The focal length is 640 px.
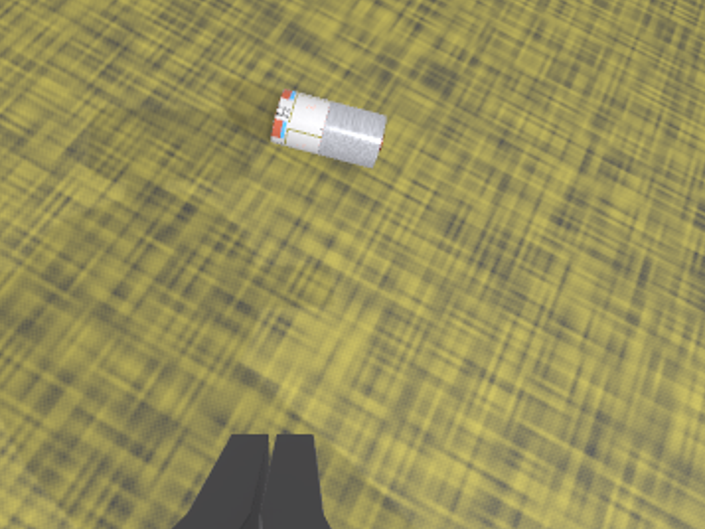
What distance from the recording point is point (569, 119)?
34.3 centimetres

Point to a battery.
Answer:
[328,129]

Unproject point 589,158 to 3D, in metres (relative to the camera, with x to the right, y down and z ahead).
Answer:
(0.124, -0.056, 0.335)

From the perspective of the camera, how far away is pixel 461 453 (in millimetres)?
273

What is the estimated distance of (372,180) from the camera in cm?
31.0

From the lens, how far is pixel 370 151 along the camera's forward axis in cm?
29.2

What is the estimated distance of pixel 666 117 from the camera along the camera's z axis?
1.161 feet

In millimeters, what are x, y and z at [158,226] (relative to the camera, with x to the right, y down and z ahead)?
(-86, -18, 285)

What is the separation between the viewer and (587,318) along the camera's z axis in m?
0.30

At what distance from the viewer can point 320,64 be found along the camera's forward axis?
32.9cm

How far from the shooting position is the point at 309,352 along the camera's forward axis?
277 mm
